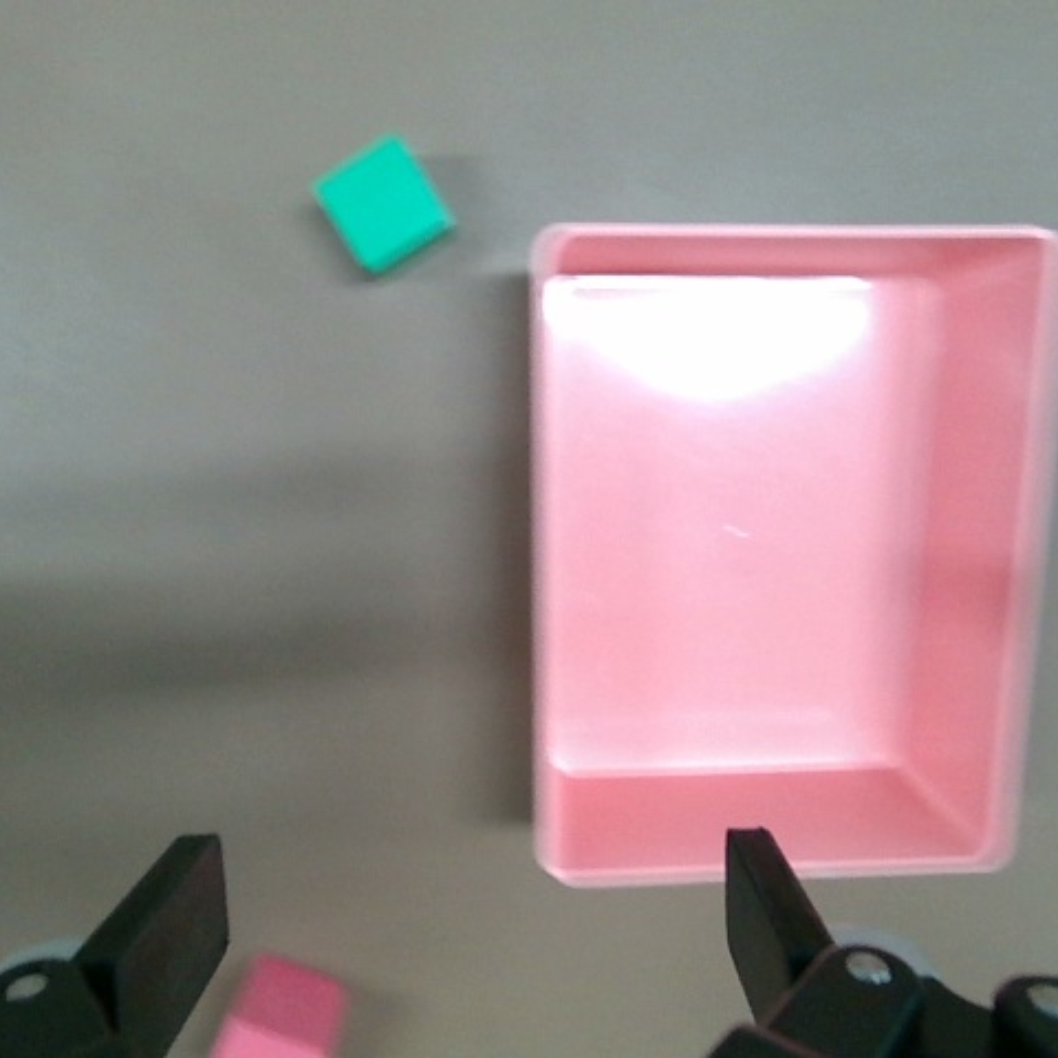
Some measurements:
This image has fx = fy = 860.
Question: If the gripper ignored the item closer to the image's top edge, which of the pink cube located at (289, 1008) or the green cube located at (378, 197) would it pick?
Answer: the pink cube

Question: Which way should the wrist camera pan, left or right, to bring the pink bin located at (794, 441) to the middle of the image?
Answer: right

